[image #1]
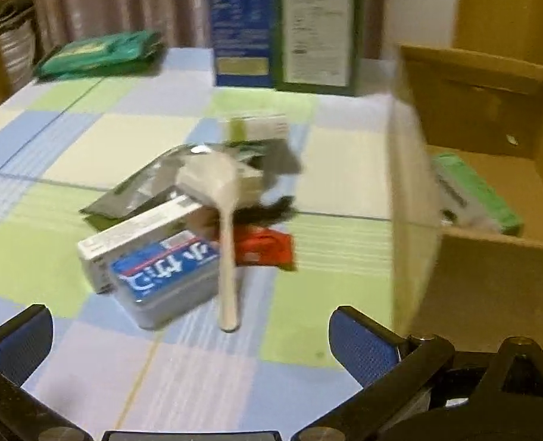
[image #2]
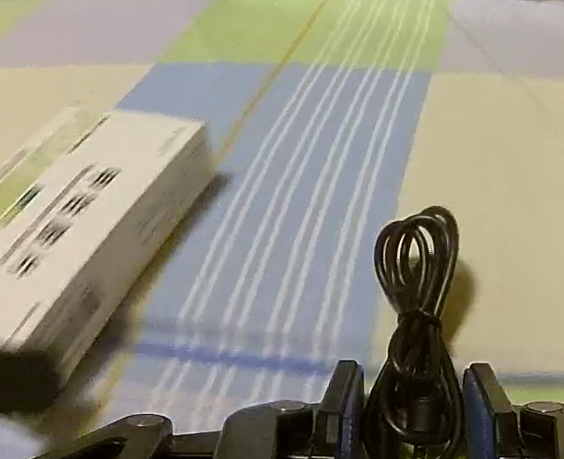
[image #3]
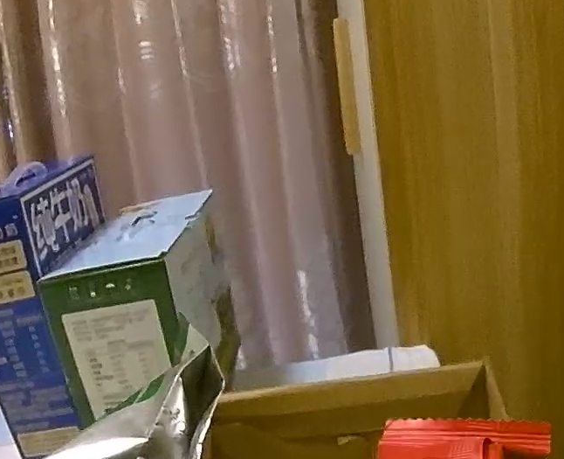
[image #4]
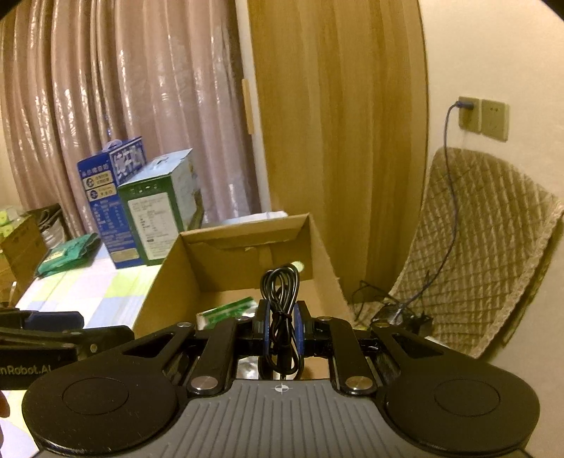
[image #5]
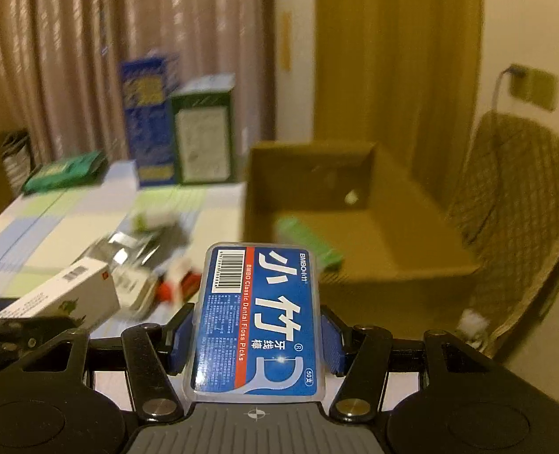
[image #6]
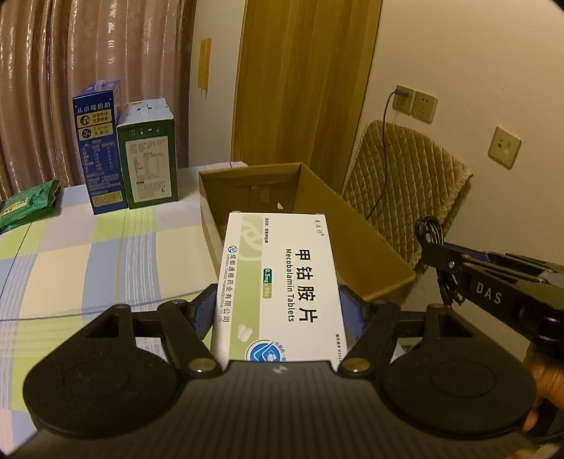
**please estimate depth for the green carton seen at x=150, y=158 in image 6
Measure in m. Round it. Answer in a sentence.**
It's 0.50 meters away.

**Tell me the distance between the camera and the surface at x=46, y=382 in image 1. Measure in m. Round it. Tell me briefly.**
0.27 meters from the camera.

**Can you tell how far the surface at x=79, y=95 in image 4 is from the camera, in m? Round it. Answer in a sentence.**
It's about 1.03 meters away.

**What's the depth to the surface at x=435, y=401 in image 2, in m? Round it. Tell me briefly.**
Depth: 0.13 meters.

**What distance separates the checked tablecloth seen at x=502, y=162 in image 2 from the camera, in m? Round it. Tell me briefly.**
Looks like 0.24 meters.

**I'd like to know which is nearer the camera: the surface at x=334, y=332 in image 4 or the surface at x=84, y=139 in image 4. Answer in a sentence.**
It looks like the surface at x=334, y=332 in image 4 is nearer.

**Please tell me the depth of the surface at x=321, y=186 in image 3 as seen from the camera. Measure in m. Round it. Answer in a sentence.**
That's 1.51 meters.

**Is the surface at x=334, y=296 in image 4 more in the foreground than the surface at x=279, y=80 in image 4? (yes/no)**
Yes

